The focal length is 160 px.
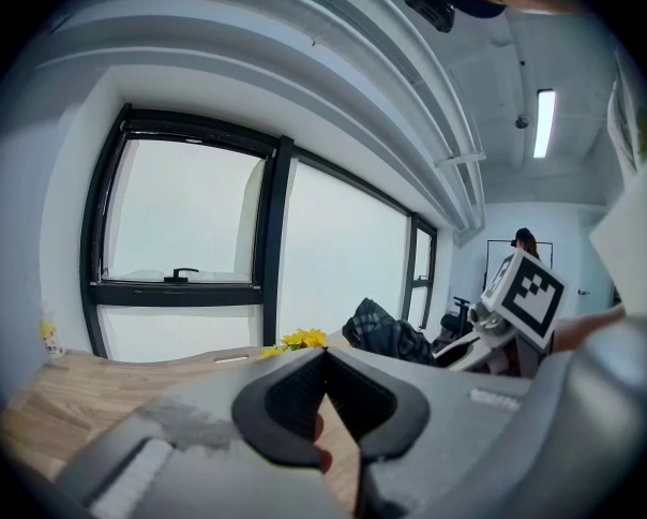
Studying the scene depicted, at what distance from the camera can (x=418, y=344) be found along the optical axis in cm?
14.9

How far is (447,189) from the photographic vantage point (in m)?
1.45

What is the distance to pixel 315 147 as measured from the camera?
86.8 cm

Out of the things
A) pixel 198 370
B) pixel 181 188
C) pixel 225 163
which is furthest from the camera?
pixel 225 163

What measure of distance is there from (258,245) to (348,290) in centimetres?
77.1

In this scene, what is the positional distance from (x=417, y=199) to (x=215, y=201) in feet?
5.39

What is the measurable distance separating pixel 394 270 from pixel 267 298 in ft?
4.52

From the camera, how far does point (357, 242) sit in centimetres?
127.6

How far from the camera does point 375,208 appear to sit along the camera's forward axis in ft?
4.63

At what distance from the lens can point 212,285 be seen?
0.68m

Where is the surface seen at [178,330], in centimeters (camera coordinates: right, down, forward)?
(-70.0, 34.5, 57.8)

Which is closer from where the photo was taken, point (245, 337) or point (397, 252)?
point (245, 337)

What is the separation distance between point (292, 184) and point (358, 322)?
92.1 cm

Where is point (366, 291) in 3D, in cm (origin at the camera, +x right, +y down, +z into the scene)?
(38.4, 27.9, 138.9)

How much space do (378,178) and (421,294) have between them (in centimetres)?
183.3

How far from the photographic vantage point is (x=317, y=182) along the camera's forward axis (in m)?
1.03

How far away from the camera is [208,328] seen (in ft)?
2.20

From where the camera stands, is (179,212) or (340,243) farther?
(340,243)

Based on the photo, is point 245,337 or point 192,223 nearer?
point 192,223

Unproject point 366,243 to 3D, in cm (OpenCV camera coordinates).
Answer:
(37.0, -13.3, 135.0)

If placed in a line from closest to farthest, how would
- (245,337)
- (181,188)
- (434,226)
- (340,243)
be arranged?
(181,188)
(245,337)
(340,243)
(434,226)

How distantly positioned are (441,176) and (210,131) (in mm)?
1813

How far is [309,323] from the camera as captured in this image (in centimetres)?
104.3
